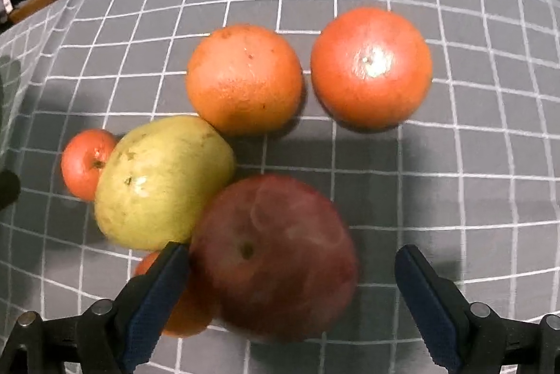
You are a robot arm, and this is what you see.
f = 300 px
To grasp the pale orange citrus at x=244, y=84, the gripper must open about 0.060 m.
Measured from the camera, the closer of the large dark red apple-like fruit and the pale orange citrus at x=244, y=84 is the large dark red apple-like fruit.
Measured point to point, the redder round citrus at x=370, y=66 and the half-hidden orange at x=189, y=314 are 0.138 m apart.
